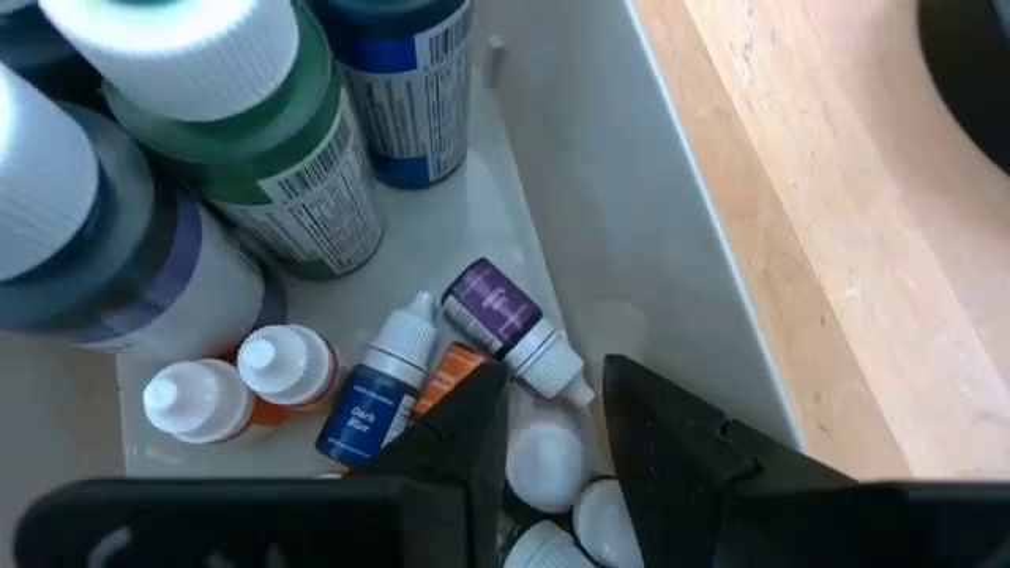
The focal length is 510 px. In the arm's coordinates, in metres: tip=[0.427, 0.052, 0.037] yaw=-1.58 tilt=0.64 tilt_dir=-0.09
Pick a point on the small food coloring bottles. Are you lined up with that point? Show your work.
Small food coloring bottles: at (501, 311)
Where the gripper would land if lowered straight down: (545, 381)
Offset right in the image ≈ -0.011 m
Offset up in the image ≈ 0.017 m
Image right, in the arm's axes = (cos(yaw), sin(yaw)) = (cos(-1.58), sin(-1.58)) = (-0.009, -1.000)
Image up, in the arm's axes = (-sin(yaw), cos(yaw)) = (1.000, -0.009)
Move = offset right · image right + offset up · image up = -0.011 · (-0.009, -1.000) + 0.017 · (1.000, -0.009) = (0.017, 0.011) m
Goal = tip + move = (0.427, 0.052) + (0.017, 0.011) = (0.444, 0.063) m
Distance to move = √(0.017² + 0.011²) = 0.02025 m
Lined up (within 0.02 m)? 0.02025 ≥ 0.02, so no
